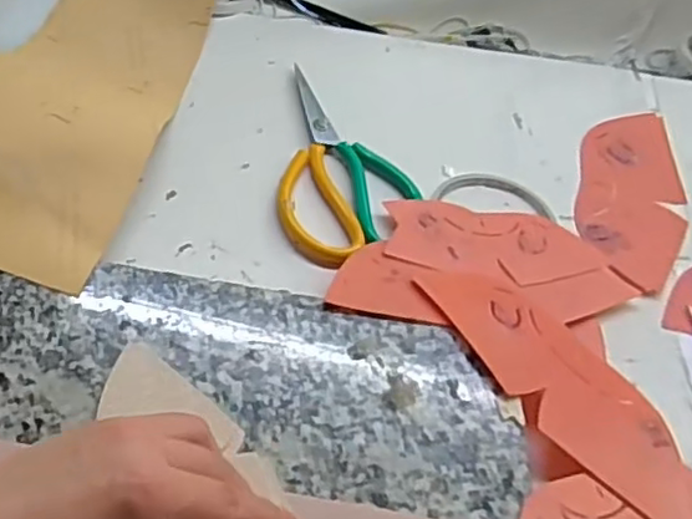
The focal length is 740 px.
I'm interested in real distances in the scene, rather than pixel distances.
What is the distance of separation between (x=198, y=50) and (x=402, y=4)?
22.3 cm

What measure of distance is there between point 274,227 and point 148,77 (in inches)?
6.94

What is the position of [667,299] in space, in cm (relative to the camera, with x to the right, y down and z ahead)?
(20.3, 2.1, 56.7)

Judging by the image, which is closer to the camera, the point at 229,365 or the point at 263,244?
the point at 229,365

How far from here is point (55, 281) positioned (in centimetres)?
43.9

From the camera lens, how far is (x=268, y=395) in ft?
1.422

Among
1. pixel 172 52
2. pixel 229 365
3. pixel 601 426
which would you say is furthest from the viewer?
pixel 172 52

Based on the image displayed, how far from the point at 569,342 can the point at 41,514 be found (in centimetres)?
33.5

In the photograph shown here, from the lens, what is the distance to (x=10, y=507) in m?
0.289

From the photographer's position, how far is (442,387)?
1.516 feet

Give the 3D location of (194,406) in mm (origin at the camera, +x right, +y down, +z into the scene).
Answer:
(-85, 80, 415)

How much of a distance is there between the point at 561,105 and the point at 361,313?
0.976ft

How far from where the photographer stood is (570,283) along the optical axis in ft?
1.802

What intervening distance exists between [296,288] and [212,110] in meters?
0.175

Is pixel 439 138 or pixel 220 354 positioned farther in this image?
pixel 439 138

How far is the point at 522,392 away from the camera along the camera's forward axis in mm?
471

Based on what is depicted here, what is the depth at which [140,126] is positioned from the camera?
1.676ft

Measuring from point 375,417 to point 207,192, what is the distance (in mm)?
199

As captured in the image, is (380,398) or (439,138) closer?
(380,398)

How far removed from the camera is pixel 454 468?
43.7 centimetres

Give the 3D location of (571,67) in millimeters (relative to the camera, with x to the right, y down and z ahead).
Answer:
(192, -173, 707)

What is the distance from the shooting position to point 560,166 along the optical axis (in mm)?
623

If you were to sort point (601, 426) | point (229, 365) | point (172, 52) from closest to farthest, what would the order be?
point (229, 365) → point (601, 426) → point (172, 52)
